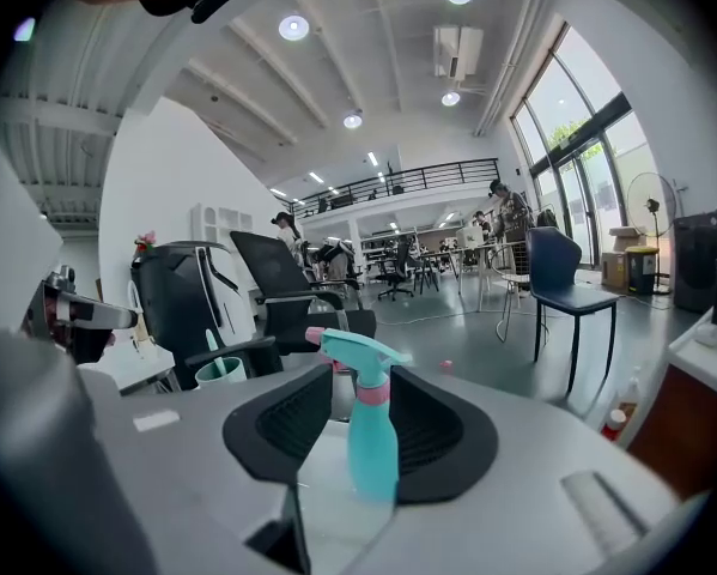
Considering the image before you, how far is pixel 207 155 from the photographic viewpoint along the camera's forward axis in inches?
70.51

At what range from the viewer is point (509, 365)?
837 millimetres

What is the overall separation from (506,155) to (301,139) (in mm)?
6399

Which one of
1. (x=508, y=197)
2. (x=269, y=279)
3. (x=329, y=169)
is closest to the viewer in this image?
(x=269, y=279)

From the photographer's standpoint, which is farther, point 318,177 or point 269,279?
point 318,177

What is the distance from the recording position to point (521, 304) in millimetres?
1607

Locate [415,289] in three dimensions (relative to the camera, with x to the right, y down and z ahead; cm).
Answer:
(110.8, 4.0, 340.5)

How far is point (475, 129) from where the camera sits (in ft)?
11.632

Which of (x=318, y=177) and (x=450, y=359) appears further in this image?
(x=318, y=177)

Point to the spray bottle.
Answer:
(371,446)

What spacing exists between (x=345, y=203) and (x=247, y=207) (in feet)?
11.647

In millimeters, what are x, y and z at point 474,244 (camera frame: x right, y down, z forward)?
(1316, -469, 1808)

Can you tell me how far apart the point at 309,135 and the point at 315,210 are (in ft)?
8.716

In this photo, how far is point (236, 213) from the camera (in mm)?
2312

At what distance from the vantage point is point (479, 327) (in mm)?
1400

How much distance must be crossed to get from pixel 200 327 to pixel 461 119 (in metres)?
7.049

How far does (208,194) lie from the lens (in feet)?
6.205

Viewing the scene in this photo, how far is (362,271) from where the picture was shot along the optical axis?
5204 millimetres
